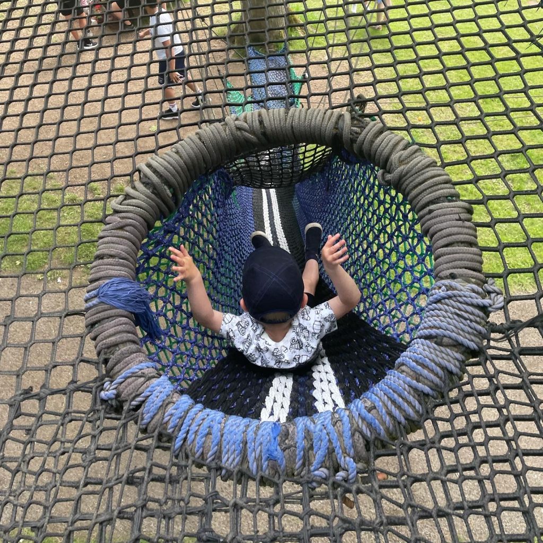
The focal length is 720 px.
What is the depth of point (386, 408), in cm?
142.1
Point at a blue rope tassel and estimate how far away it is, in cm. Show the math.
Position in the image: (128, 303)
Opposite edges: (99, 286), (163, 333)
Span in pixels = sqrt((163 - 99)^2 + (333 - 286)^2) = 79 px
Physical span: about 17.2 cm
Distance from the camera = focal length * physical span / span in pixels = 720 * 17.2 / 79 = 156.8 cm
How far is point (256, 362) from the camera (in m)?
1.955
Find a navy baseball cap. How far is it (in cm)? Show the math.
Position in the image: (272, 283)
Opposite edges: (267, 246), (277, 322)
Span in pixels = sqrt((277 - 267)^2 + (322 - 246)^2) = 77 px
Physical span: about 20.1 cm
Distance from the camera = focal length * physical span / span in pixels = 720 * 20.1 / 77 = 187.9 cm
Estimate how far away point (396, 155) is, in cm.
174.0
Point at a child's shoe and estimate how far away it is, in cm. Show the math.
Position in the image: (313, 241)
Opposite edges: (310, 259), (314, 222)
Span in pixels = sqrt((314 - 310)^2 + (259 - 222)^2) = 37 px
Physical span: about 12.7 cm
Distance from the camera = focal length * physical span / span in pixels = 720 * 12.7 / 37 = 247.1 cm
